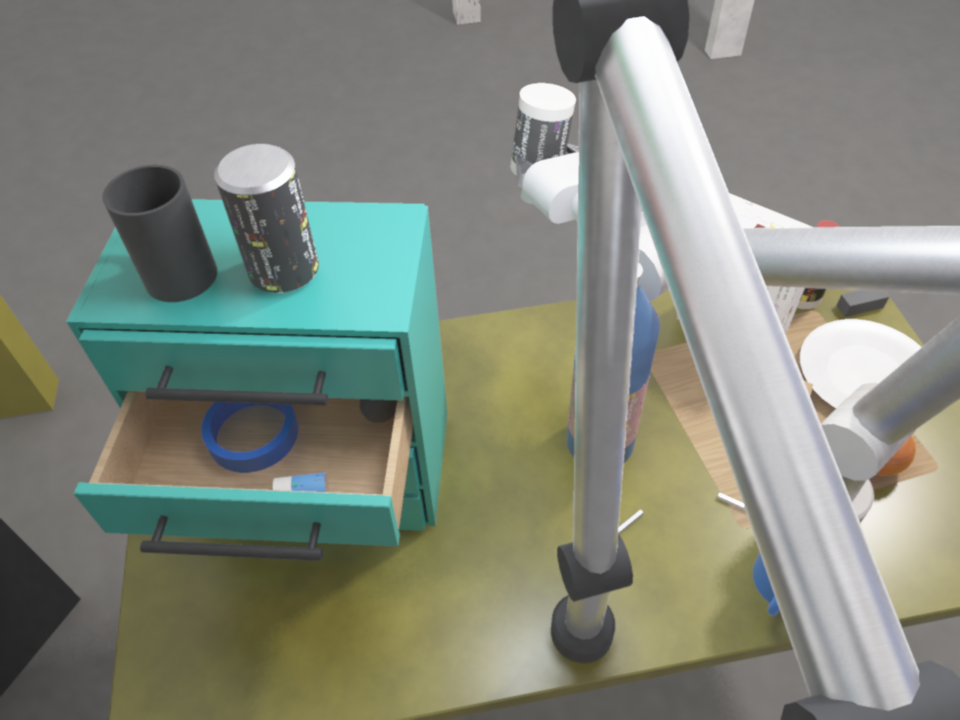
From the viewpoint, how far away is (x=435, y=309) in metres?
0.912

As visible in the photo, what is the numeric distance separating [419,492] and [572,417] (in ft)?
0.696

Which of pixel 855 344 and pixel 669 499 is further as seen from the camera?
pixel 855 344

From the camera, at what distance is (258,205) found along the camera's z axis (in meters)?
0.659

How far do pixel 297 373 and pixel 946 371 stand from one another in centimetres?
58.7

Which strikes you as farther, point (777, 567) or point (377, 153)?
point (377, 153)

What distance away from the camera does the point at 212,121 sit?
261.0 cm

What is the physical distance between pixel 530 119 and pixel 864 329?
1.871 ft

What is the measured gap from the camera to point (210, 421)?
83.5 centimetres

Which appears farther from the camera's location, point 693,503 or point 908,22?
point 908,22

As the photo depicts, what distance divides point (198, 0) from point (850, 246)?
3.083 meters

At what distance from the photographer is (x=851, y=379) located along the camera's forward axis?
1105mm

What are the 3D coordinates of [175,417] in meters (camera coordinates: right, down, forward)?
(-0.327, 0.062, 0.869)

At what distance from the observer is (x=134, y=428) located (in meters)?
0.816

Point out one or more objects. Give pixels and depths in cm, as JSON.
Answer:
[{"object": "can", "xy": [268, 217], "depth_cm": 67.0}, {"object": "ball", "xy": [378, 409], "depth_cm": 82.9}]

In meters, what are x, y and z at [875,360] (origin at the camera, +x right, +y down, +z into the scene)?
(0.550, 0.001, 1.125)

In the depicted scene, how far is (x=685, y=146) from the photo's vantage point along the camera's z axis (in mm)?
379

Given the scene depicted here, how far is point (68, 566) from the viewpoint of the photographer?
1.630m
